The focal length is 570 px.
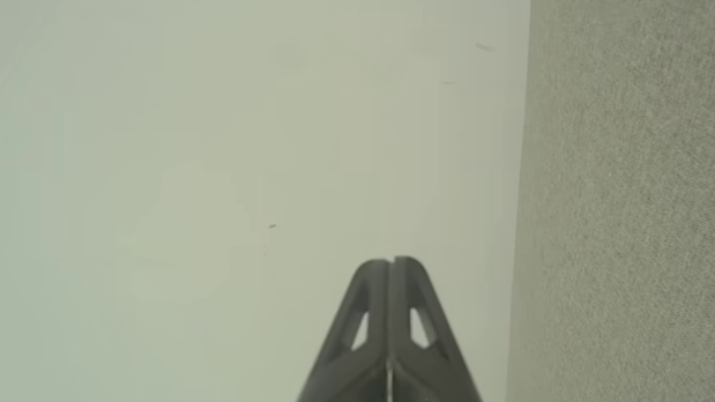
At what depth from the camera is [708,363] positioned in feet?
0.573

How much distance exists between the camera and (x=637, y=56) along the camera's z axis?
0.752 ft

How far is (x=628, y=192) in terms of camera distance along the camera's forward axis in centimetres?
23.7

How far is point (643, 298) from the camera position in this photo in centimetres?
22.2

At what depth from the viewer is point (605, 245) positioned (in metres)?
0.264

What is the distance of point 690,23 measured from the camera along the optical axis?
190mm

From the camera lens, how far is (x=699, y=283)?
7.17 inches

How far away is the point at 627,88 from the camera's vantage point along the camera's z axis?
238mm

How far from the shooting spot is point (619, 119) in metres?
0.248
